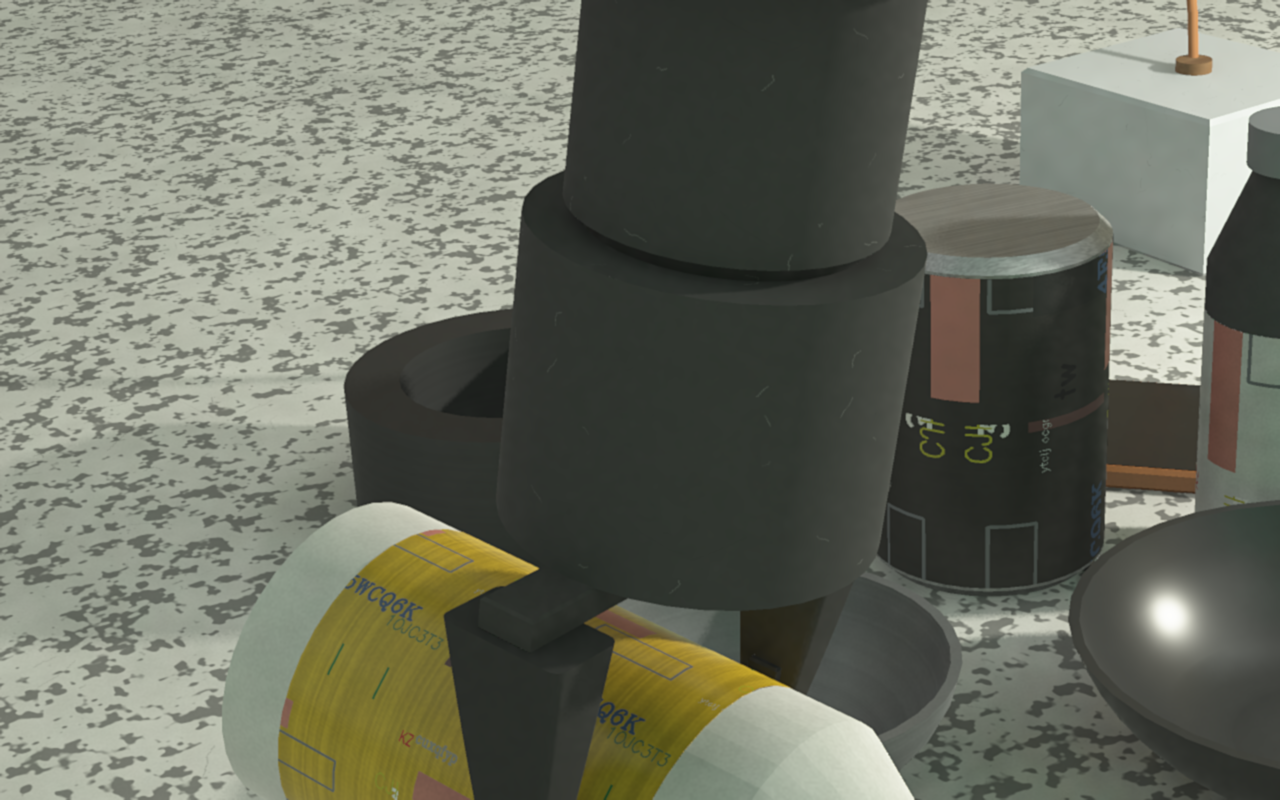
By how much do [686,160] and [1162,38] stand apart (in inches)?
28.75

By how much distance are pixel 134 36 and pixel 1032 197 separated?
2.683 feet

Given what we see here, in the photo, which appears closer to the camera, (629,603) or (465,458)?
(629,603)

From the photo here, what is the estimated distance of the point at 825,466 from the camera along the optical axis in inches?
14.43

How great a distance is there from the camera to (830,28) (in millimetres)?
340

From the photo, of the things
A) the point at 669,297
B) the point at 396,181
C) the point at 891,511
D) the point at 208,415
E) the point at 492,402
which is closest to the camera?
the point at 669,297

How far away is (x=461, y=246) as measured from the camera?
1.03 metres

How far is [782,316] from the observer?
0.35 metres

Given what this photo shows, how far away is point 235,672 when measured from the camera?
1.441 feet

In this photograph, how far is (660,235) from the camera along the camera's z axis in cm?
35.4

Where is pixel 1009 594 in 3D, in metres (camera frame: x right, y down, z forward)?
(0.112, 0.059, 0.712)

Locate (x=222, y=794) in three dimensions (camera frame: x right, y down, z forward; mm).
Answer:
(-113, 107, 635)

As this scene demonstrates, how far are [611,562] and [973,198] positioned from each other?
1.222ft

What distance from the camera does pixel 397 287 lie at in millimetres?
985

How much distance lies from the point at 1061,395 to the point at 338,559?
1.005 ft

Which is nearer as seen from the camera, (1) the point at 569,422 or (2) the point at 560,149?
(1) the point at 569,422

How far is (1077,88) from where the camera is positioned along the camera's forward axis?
0.98 meters
